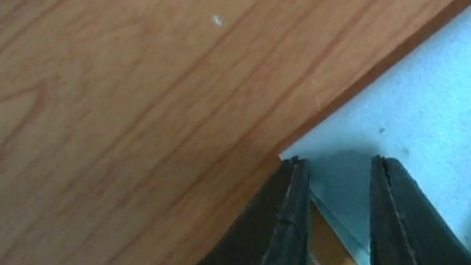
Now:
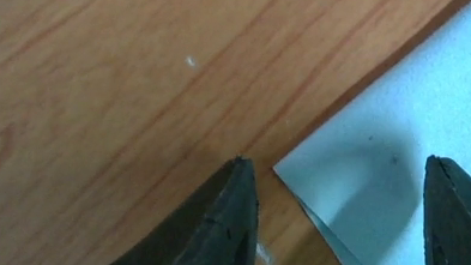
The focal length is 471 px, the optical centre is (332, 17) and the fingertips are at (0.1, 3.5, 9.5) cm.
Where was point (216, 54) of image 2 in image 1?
[243, 13]
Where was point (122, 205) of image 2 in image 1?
[151, 161]
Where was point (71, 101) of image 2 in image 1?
[101, 57]
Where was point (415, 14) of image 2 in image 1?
out of view
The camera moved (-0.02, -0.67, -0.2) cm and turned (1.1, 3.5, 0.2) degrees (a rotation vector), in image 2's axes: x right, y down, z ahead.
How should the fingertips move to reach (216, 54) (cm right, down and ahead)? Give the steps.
In image 1: (243, 13)
Lens distortion: small
With the camera's turn undone = (243, 13) rotated by (-1.1, -3.5, -0.2) degrees = (213, 22)
Parallax in y = 22 - 54 = -32 px
Pixels from centre = 22 - 17 = 5 px
Depth = (focal length * move down - pixels from centre * move ahead) / parallax = (471 * (-0.67) - 5 * (-0.2)) / (-32) = (-315.57 - (-1)) / (-32) = -314.57 / (-32) = 9.8 cm
Right of the camera = (x - centre x) * depth / focal length = (216 - 332) * 9.8 / 471 = -2.4 cm
Down from the camera = (y - centre y) * depth / focal length = (54 - 17) * 9.8 / 471 = 0.8 cm
Offset = (right, down, depth) - fingertips = (-2.4, 0.8, 9.8) - (0.1, 3.5, 9.5) = (-2.5, -2.7, 0.3) cm
Is that point where the fingertips would close? no
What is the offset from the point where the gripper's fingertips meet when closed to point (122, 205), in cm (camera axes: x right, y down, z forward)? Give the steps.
In image 1: (151, 161)
Lens distortion: small
With the camera's turn undone = (151, 161) rotated by (-1.1, -3.5, -0.2) degrees = (116, 176)
Parallax in y = 176 - 205 = -29 px
Pixels from centre = 176 - 17 = 159 px
Depth = (focal length * move down - pixels from centre * move ahead) / parallax = (471 * (-0.67) - 159 * (-0.2)) / (-29) = (-315.57 - (-31.8)) / (-29) = -283.77 / (-29) = 9.8 cm
Right of the camera = (x - centre x) * depth / focal length = (122 - 332) * 9.8 / 471 = -4.4 cm
Down from the camera = (y - centre y) * depth / focal length = (205 - 17) * 9.8 / 471 = 3.9 cm
Offset = (right, down, depth) - fingertips = (-4.4, 3.9, 9.8) - (0.1, 3.5, 9.5) = (-4.5, 0.4, 0.3) cm
Is that point where the fingertips would close? maybe
